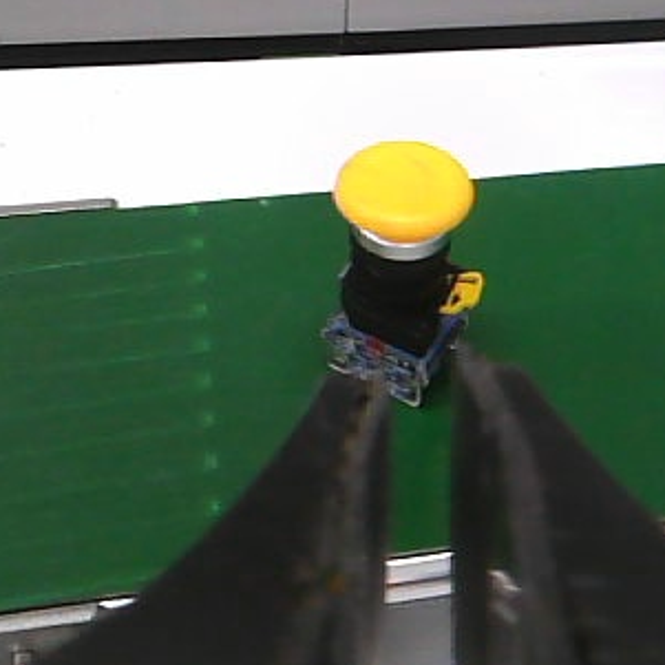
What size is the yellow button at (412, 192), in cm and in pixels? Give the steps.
Actual size ~ 3.7 cm
Opposite edges: (334, 192), (473, 192)
Size in pixels = 473 - 334 = 139 px
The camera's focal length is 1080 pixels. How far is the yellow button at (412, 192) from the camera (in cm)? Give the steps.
Depth = focal length * actual size / size in pixels = 1080 * 3.7 / 139 = 28.7 cm
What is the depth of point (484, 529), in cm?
10.1
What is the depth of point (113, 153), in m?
0.51
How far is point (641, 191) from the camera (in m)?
0.41
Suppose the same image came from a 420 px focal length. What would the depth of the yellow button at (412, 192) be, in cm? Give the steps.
Depth = focal length * actual size / size in pixels = 420 * 3.7 / 139 = 11.2 cm
